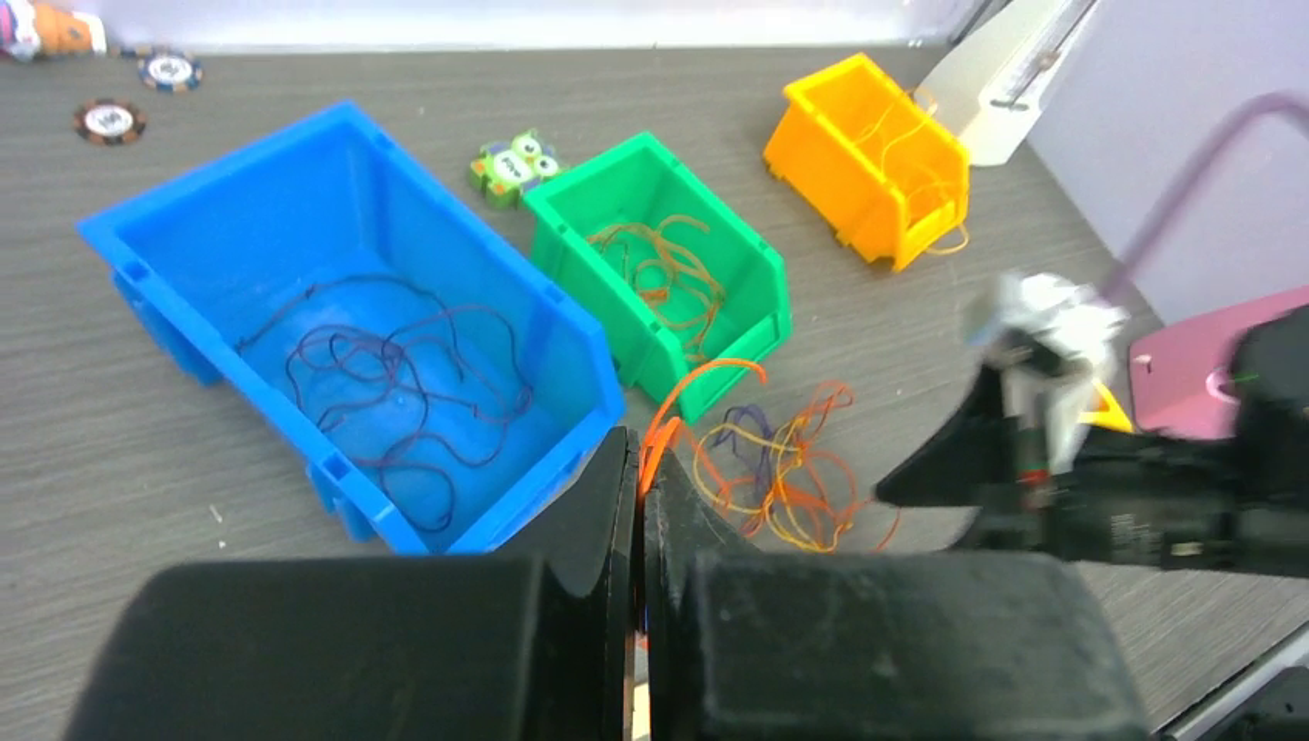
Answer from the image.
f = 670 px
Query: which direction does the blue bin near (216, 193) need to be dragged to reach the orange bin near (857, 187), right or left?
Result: right
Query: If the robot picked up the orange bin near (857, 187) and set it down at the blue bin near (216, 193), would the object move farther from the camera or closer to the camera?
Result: closer
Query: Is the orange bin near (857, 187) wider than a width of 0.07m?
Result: yes
